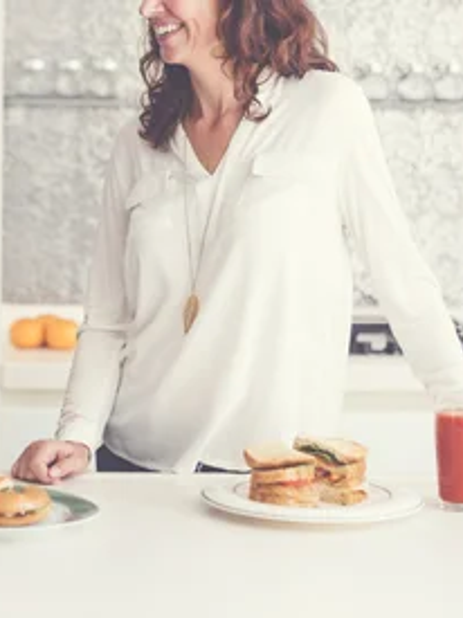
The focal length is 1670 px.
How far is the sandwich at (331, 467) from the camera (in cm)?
171.8
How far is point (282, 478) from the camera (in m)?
1.705
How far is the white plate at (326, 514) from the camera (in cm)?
169.3
